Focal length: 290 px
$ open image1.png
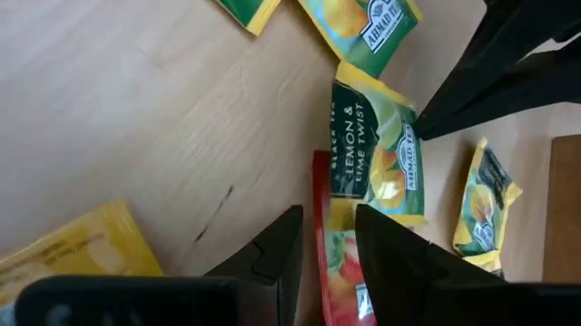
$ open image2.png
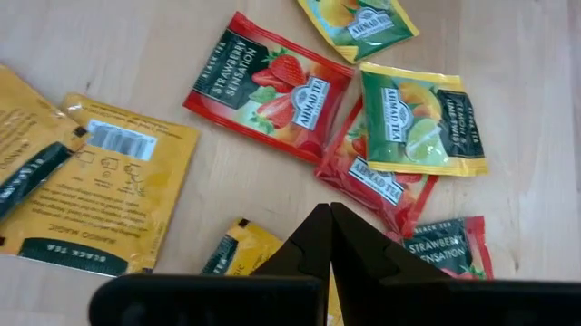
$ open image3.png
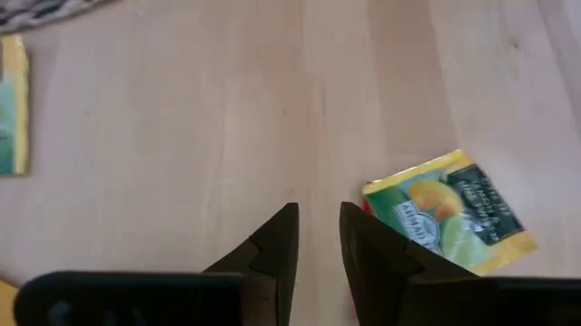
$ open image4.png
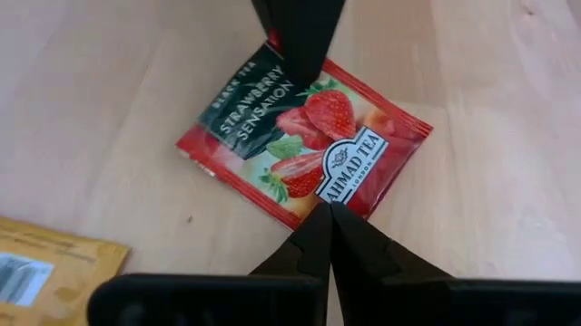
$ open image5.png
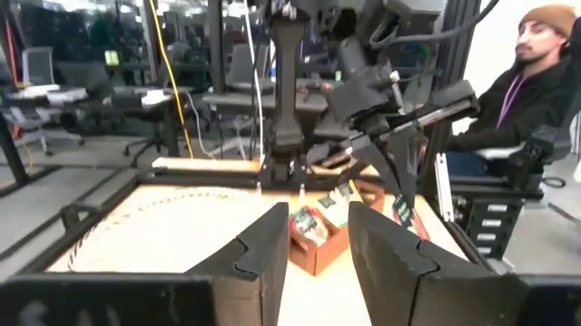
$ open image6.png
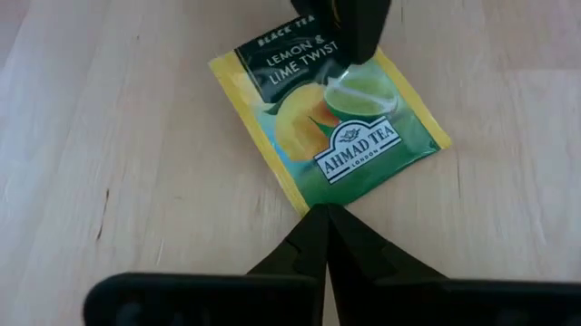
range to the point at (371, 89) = 0.118 metres.
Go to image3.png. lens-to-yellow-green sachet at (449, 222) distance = 0.154 metres.
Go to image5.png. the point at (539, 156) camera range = 0.659 metres.
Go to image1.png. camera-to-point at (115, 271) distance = 0.073 metres.
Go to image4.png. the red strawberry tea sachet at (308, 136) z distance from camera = 0.103 metres.
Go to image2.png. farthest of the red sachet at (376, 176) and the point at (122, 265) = The red sachet at (376, 176).
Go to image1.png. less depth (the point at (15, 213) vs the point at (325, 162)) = The point at (15, 213).
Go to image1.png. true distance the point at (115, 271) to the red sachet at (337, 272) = 0.075 metres.
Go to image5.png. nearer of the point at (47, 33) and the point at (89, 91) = The point at (89, 91).
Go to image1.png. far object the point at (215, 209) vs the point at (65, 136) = The point at (215, 209).
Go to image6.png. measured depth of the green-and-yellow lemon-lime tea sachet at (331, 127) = 0.115 metres.
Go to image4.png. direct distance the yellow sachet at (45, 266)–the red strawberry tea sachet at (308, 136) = 0.087 metres.
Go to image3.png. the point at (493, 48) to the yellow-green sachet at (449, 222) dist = 0.136 metres.
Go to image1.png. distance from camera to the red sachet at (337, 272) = 0.112 metres.
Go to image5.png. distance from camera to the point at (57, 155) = 3.090 metres.
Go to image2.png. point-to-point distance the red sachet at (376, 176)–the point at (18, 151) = 0.167 metres.
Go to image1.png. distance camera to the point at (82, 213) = 0.073 metres.
